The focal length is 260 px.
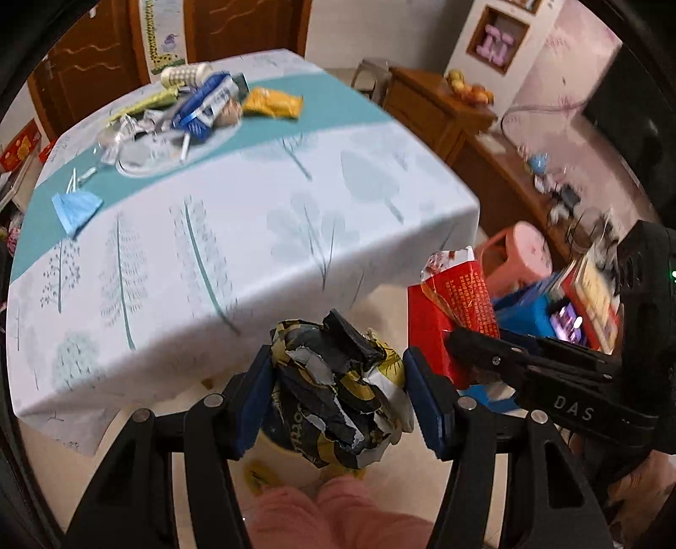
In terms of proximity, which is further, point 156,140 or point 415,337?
point 156,140

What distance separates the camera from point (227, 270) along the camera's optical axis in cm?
19.8

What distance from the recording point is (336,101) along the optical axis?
337 millimetres

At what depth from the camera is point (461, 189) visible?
28.4cm

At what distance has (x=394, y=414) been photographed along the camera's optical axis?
95mm

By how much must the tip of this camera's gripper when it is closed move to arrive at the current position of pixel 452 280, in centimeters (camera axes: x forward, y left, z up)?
(3.6, -7.9, 3.8)

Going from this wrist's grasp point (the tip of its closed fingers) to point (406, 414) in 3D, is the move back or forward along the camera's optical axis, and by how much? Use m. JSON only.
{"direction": "back", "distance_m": 0.032}

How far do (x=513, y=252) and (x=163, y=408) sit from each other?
132.5cm

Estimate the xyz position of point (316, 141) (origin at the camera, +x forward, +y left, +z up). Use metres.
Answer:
(0.281, 0.025, 0.175)

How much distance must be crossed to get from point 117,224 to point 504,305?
3.011ft

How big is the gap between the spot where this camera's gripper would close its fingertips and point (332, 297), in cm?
13.9

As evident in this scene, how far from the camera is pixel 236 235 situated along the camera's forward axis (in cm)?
21.2

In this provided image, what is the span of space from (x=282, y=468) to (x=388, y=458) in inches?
13.34

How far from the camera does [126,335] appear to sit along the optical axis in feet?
0.529

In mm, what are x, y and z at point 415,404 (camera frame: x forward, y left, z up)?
(90, -30, -46)

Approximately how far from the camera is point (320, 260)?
214 mm

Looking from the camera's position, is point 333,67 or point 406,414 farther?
point 333,67

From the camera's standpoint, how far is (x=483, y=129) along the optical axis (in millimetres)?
1001

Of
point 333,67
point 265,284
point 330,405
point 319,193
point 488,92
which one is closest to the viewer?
point 330,405

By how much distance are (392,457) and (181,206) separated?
868mm

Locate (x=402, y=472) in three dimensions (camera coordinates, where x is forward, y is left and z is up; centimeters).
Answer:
(68.2, -21.8, -61.7)

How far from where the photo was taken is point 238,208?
22.5cm

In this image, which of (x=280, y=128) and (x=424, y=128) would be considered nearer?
(x=280, y=128)

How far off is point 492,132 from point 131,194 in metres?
1.556

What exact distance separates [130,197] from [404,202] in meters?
0.310

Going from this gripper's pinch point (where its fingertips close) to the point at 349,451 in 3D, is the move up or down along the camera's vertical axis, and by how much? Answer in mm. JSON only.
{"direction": "down", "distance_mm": 30}

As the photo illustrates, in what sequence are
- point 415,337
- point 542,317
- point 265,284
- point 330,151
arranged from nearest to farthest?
1. point 415,337
2. point 265,284
3. point 330,151
4. point 542,317
